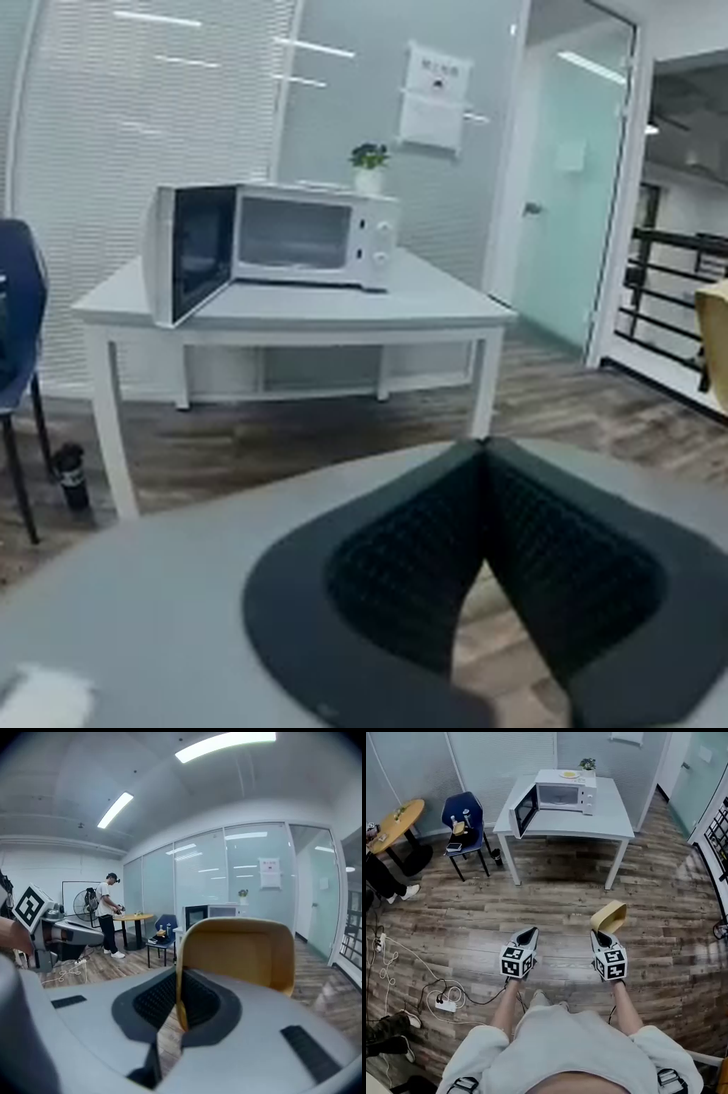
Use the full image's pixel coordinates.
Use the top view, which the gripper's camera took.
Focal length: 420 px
Input: need distance point (626, 385) to the microwave at pixel (268, 238)
A. 1.40 m
B. 3.96 m
C. 2.35 m
Output: C
Input: How far from the camera would you say point (296, 387) is?
A. 2.09 m
B. 1.43 m
Output: A
Input: Please estimate how far point (462, 271) lies from point (352, 32).
A. 2.54 m
B. 1.28 m
Output: B
